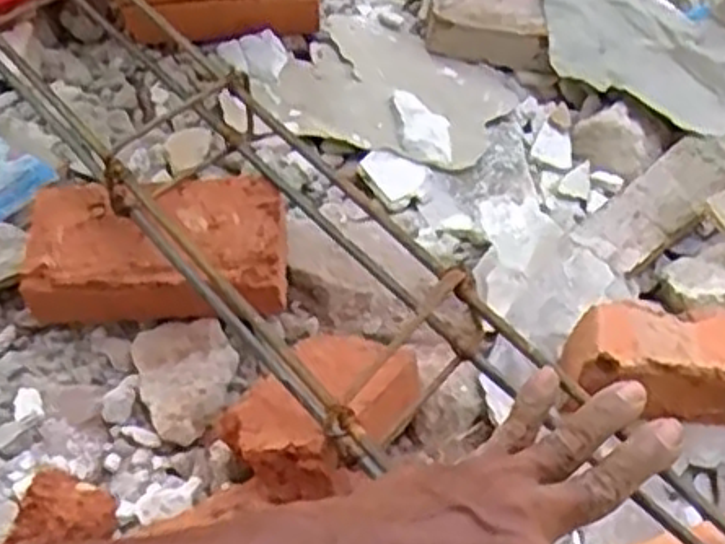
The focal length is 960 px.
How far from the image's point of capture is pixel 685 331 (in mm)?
555

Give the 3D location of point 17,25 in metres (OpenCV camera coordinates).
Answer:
(-0.269, -0.192, 0.759)

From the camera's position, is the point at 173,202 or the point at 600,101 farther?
the point at 600,101

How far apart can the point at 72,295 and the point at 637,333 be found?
34.6 centimetres

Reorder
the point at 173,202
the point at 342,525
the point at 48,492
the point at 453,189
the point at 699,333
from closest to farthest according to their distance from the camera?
the point at 342,525
the point at 48,492
the point at 699,333
the point at 173,202
the point at 453,189

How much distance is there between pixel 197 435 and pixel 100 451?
61 mm

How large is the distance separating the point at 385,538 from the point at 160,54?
51.8 cm

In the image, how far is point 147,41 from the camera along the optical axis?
0.79 metres

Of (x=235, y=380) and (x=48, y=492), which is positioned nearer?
(x=48, y=492)

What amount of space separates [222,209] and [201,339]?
0.08 meters

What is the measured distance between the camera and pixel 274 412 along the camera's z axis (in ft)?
1.76

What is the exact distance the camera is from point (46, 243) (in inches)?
24.45

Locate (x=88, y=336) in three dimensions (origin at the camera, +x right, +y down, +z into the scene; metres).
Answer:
(-0.180, 0.042, 0.638)

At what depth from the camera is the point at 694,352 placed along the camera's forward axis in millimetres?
545

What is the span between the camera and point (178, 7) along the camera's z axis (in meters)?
0.75

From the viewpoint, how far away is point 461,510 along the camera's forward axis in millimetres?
398

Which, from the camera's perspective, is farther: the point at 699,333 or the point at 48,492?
the point at 699,333

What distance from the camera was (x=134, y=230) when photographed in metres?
0.61

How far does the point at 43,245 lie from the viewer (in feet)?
2.04

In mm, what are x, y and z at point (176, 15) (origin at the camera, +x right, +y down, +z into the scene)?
(-145, -201, 759)

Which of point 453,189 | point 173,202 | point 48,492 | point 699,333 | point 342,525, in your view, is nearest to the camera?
point 342,525

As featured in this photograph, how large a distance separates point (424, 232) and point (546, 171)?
0.13 m

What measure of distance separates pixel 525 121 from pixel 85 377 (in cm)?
39.2
